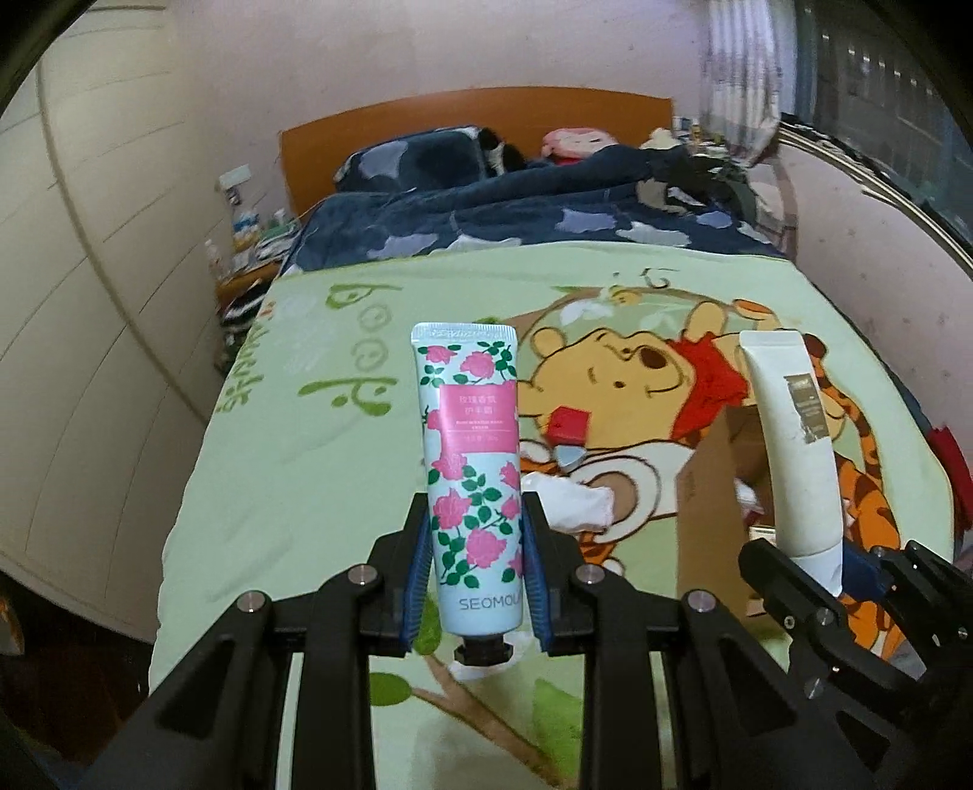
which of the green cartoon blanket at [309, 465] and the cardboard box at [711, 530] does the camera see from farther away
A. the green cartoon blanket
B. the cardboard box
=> A
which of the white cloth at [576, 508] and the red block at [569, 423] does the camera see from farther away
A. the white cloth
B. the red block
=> B
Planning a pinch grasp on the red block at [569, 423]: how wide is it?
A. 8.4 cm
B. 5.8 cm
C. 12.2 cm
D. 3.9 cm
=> B
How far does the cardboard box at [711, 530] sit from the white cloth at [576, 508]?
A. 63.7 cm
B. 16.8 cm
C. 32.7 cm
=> B
